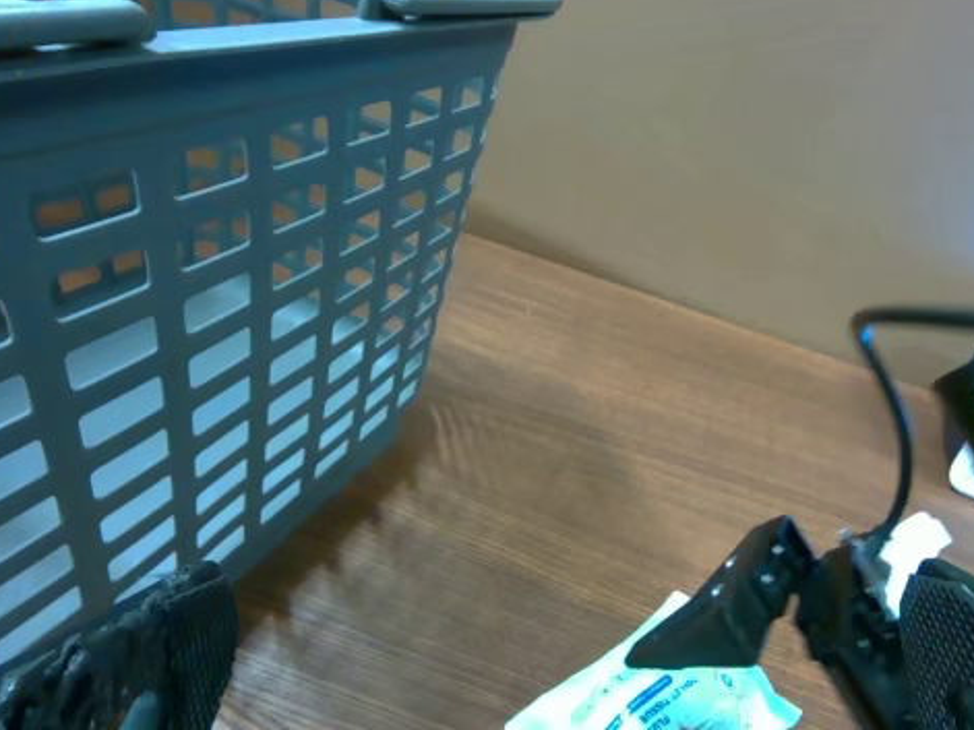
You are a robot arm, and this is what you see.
To center on the basket at (191,191), the arm must translate left.
The basket at (191,191) lies ahead of the gripper tips, along the gripper axis, by 12.6 centimeters.
In the end effector frame, the vertical misalignment between the approach axis and the basket at (191,191) is 3.1 centimeters up.
